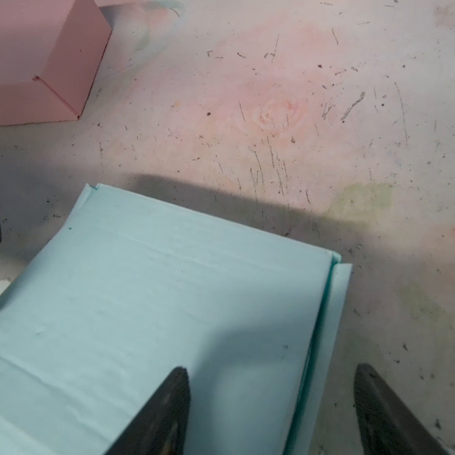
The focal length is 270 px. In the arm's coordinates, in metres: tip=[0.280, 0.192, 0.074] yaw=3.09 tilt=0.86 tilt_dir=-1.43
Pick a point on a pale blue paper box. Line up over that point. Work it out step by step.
Pale blue paper box: pixel (143, 306)
Where the gripper would land: (269, 378)
Offset right in the picture ~ -0.055 m
Offset up in the picture ~ 0.025 m
Picture right, in the arm's axes = (cos(yaw), sin(yaw)) = (cos(3.09), sin(3.09)) = (-0.999, 0.052)
Picture up, in the arm's axes = (-sin(yaw), cos(yaw)) = (-0.052, -0.999)
Move = offset right * picture right + offset up * picture up = -0.055 * (-0.999, 0.052) + 0.025 * (-0.052, -0.999) = (0.054, -0.028) m
Goal = tip + move = (0.280, 0.192) + (0.054, -0.028) = (0.334, 0.164) m
Length of the move = sqrt(0.054**2 + (-0.028)**2) = 0.061 m
Lined up before the move (within 0.02 m)? 0.061 >= 0.02, so no
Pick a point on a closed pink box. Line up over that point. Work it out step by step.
Closed pink box: pixel (0, 58)
Where the gripper would land: (269, 378)
Offset right in the picture ~ -0.226 m
Offset up in the picture ~ 0.216 m
Picture right, in the arm's axes = (cos(yaw), sin(yaw)) = (cos(3.09), sin(3.09)) = (-0.999, 0.052)
Picture up, in the arm's axes = (-sin(yaw), cos(yaw)) = (-0.052, -0.999)
Move = offset right * picture right + offset up * picture up = -0.226 * (-0.999, 0.052) + 0.216 * (-0.052, -0.999) = (0.215, -0.228) m
Goal = tip + move = (0.280, 0.192) + (0.215, -0.228) = (0.495, -0.036) m
Length of the move = sqrt(0.215**2 + (-0.228)**2) = 0.313 m
Lined up before the move (within 0.02 m)? 0.313 >= 0.02, so no
